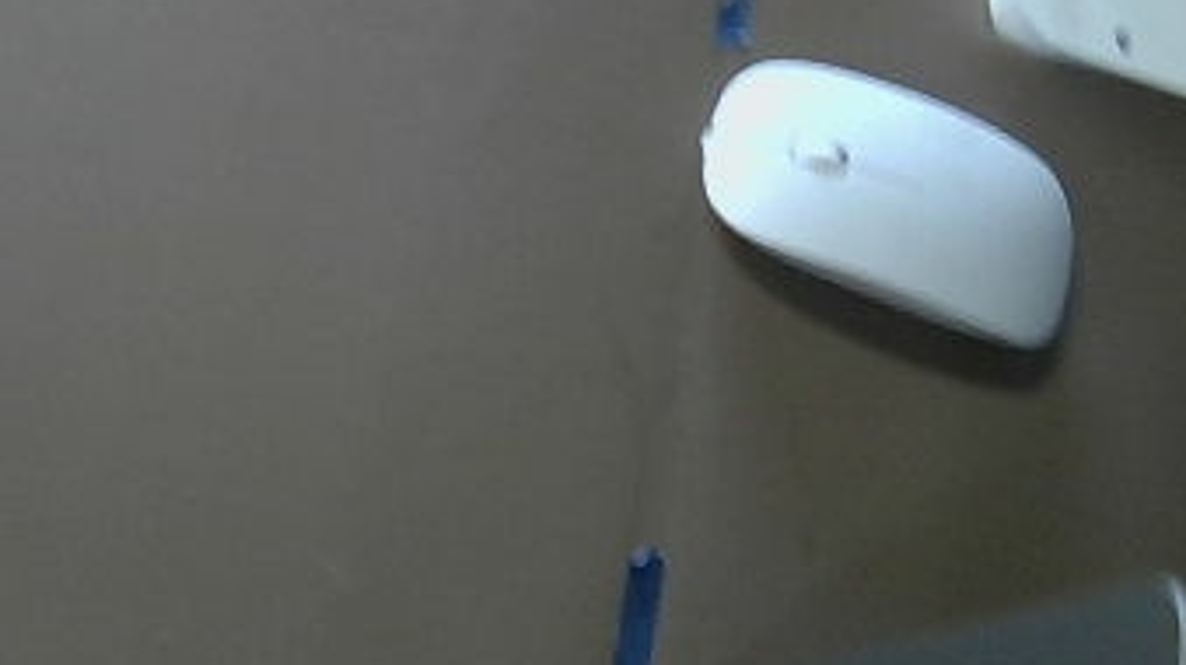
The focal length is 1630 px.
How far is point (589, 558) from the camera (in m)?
0.40
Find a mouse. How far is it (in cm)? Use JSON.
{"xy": [851, 173], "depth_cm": 43.2}
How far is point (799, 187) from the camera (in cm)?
43.0
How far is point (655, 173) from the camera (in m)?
0.44
